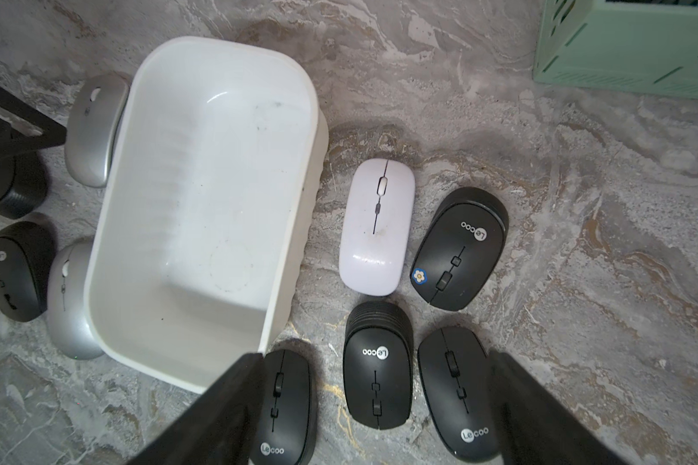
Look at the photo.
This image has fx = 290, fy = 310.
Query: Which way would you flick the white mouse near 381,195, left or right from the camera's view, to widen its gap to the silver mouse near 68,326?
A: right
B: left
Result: A
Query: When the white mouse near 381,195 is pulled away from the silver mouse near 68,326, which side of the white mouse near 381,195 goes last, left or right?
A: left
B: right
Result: A
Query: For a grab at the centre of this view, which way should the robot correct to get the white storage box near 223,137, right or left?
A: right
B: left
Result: B
